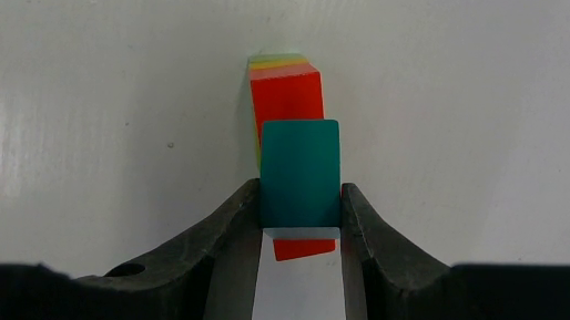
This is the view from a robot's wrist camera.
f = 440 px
<question>I'm curious how wide the teal block at (299, 188) is.</question>
<answer>I'd say 2.6 cm.</answer>
<question>What is the distance between the camera and the teal block at (299, 188)?</question>
<answer>14.0 cm, roughly.</answer>
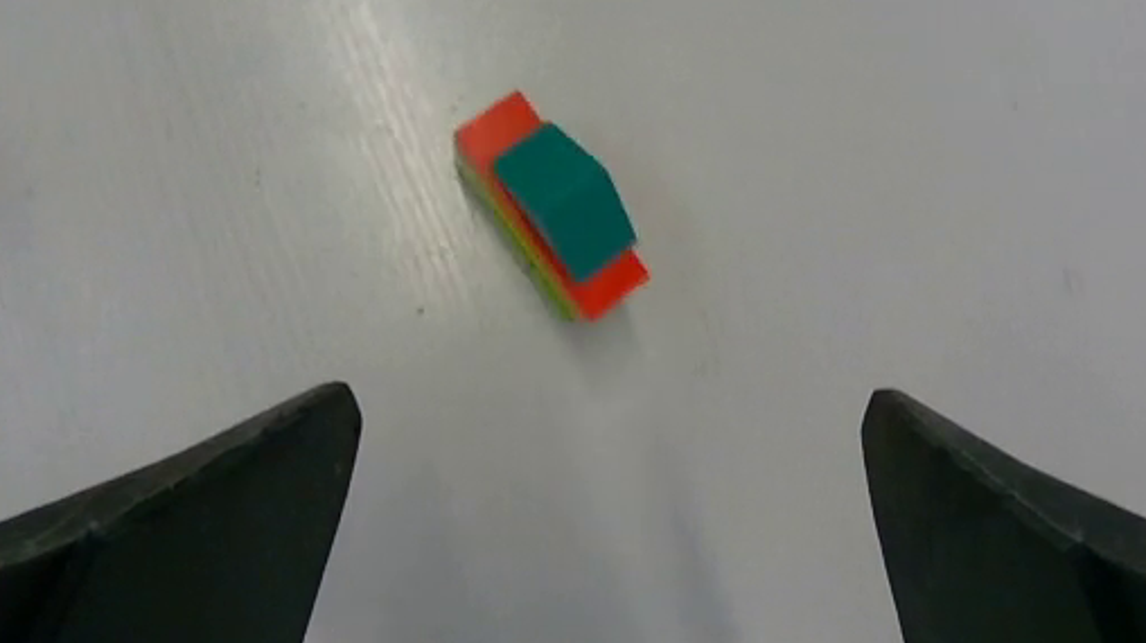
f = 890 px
<question>What is the distance between the camera and the teal block?</question>
<answer>27.4 cm, roughly.</answer>
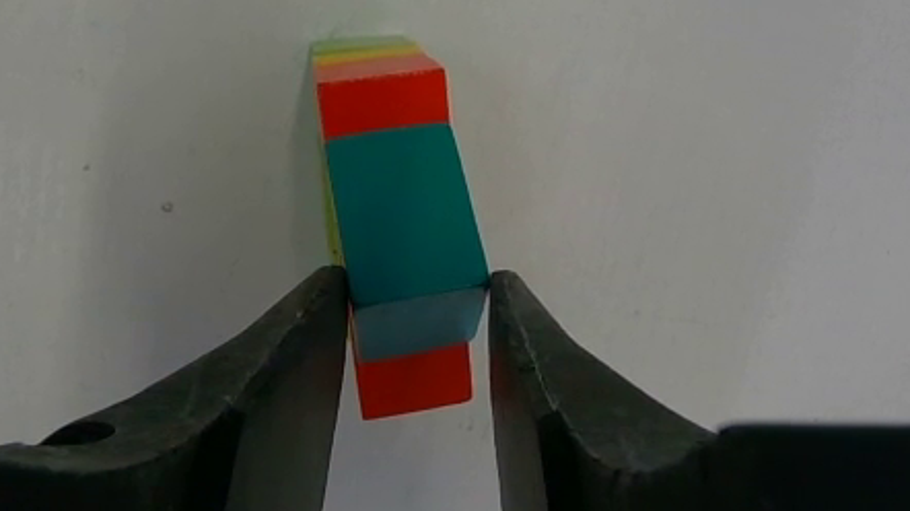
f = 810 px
<question>What is the distance between the camera and the teal block at (412, 242)?</question>
<answer>15.1 cm, roughly.</answer>
